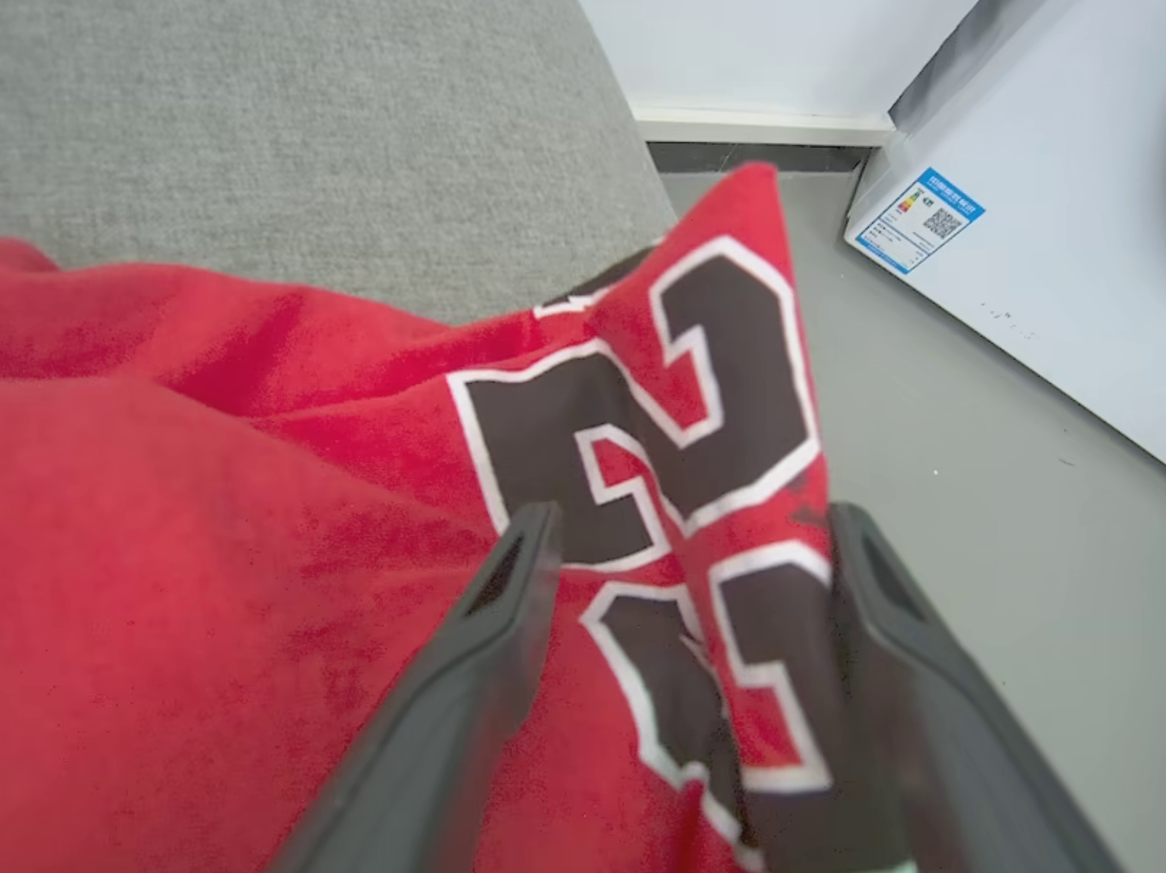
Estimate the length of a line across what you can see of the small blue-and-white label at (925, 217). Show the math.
Actual size ≈ 10.9 cm
Edges: (879, 260), (959, 187)
Size in pixels = √((959 - 879)² + (260 - 187)²) = 108 px
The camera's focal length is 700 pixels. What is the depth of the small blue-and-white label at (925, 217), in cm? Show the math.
Depth = focal length × actual size / size in pixels = 700 × 10.9 / 108 = 70.6 cm
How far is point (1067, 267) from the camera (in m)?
0.709
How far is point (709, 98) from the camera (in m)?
0.620
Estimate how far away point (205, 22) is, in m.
0.153
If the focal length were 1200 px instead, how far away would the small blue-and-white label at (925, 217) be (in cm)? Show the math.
Depth = focal length × actual size / size in pixels = 1200 × 10.9 / 108 = 121.1 cm
